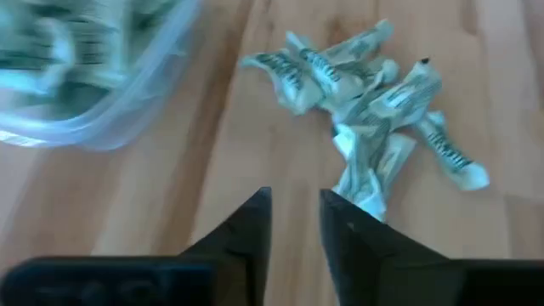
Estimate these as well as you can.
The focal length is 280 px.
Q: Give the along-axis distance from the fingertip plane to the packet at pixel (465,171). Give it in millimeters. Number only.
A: 57
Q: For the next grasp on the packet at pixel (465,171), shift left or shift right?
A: right
